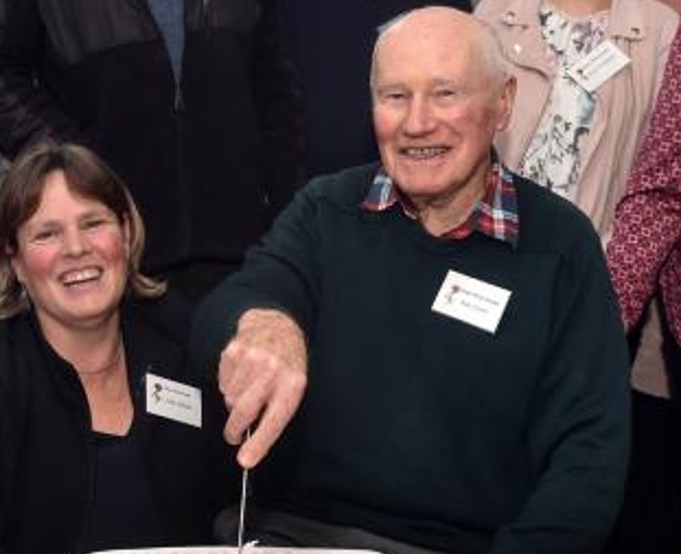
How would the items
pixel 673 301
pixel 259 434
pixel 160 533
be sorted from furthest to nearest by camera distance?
1. pixel 673 301
2. pixel 160 533
3. pixel 259 434

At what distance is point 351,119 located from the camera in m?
2.96

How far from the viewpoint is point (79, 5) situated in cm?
244

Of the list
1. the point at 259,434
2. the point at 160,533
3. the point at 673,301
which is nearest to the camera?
the point at 259,434

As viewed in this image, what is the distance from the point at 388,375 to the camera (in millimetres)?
1790

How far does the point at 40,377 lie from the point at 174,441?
0.68ft

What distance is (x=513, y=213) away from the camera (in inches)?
71.4

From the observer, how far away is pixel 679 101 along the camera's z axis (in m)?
2.21

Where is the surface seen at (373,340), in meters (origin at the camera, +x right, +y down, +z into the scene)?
(0.05, 0.09, 1.80)

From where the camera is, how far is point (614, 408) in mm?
1756

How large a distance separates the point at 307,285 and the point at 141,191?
2.40 feet

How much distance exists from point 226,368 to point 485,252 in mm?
479

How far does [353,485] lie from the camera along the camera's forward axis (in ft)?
5.92

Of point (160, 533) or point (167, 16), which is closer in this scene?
point (160, 533)

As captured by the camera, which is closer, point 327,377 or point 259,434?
point 259,434

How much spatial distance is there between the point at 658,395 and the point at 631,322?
38 centimetres

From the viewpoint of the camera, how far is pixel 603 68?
2.47m

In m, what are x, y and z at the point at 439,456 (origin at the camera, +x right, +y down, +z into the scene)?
(0.13, 0.25, 1.78)

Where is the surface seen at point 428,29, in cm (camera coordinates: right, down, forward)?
(12, -34, 180)

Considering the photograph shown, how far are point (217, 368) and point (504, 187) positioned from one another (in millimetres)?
485

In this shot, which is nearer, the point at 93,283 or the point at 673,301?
the point at 93,283

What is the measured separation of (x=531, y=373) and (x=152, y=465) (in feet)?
1.76

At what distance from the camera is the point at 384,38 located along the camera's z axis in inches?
72.3
